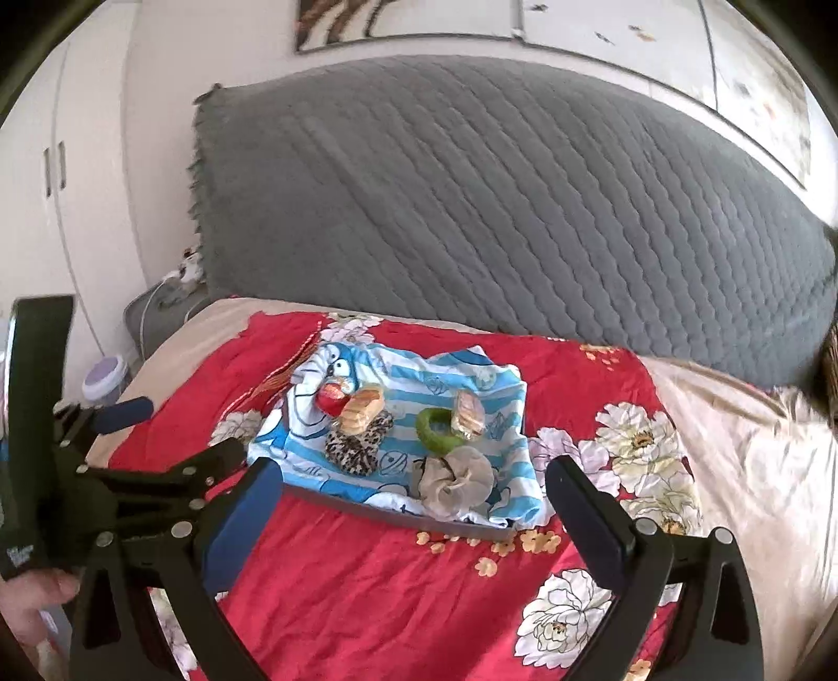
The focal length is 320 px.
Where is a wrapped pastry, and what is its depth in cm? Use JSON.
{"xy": [362, 409], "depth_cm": 38.2}
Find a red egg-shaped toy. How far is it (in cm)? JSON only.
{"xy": [331, 401], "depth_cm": 41.7}
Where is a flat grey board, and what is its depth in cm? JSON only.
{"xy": [397, 518], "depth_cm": 30.2}
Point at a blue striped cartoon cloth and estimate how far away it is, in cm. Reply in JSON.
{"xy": [486, 382], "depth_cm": 42.4}
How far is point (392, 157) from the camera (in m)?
0.528
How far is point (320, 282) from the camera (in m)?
0.693
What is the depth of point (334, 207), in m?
0.599
